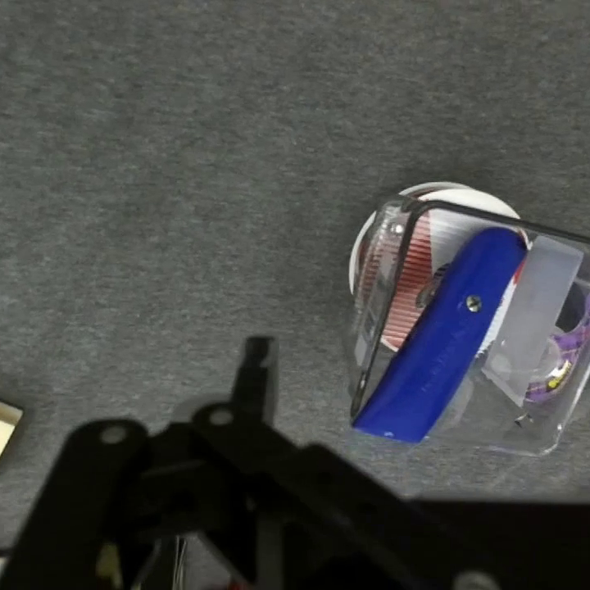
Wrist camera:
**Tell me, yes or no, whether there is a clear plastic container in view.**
Yes, there is.

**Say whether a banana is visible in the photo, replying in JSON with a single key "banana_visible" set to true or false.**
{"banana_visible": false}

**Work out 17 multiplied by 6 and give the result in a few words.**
It's 102.

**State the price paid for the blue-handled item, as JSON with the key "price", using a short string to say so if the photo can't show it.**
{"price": "can't tell from the photo"}

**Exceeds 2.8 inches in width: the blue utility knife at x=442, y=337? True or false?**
False.

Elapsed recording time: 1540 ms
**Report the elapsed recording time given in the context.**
1540 ms

